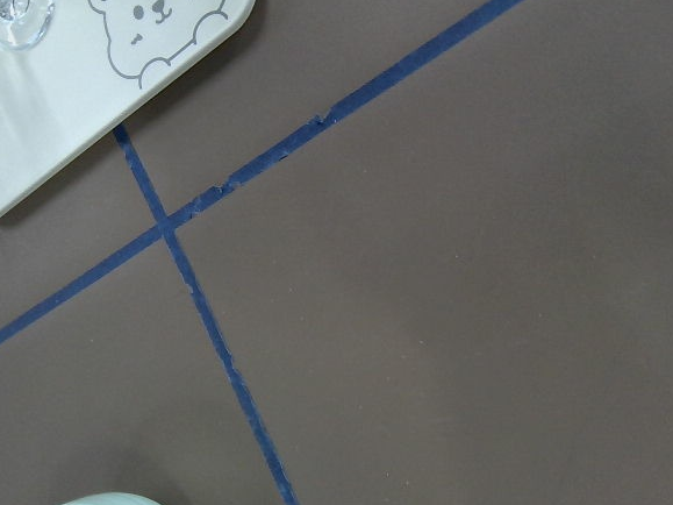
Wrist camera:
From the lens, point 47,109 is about 392 millimeters away.
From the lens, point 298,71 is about 321 millimeters away.
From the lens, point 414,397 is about 310 millimeters away.
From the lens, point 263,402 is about 346 millimeters away.
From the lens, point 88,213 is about 387 millimeters away.
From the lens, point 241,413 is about 352 millimeters away.
